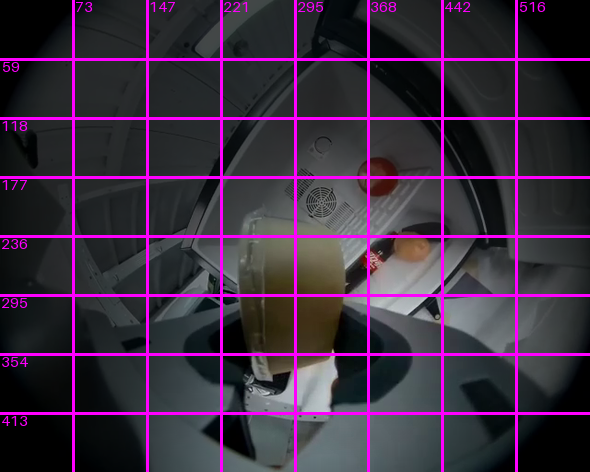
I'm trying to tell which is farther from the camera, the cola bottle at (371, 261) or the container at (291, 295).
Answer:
cola bottle
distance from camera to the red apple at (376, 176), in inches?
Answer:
9.1
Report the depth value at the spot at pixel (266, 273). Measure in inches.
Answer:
2.9
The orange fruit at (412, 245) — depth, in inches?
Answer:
9.9
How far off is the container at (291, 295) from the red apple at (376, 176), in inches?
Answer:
10.4
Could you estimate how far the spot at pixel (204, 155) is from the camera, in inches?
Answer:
77.6
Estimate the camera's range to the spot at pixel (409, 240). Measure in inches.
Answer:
10.4
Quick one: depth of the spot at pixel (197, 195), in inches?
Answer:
41.5
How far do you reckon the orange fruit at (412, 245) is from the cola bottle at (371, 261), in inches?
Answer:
4.8
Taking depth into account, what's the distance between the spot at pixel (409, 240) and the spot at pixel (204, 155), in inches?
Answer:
112.2
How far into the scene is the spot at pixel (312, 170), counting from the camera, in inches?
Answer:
13.7
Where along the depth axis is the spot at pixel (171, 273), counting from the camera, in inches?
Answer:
24.0
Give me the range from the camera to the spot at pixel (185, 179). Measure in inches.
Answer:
31.1
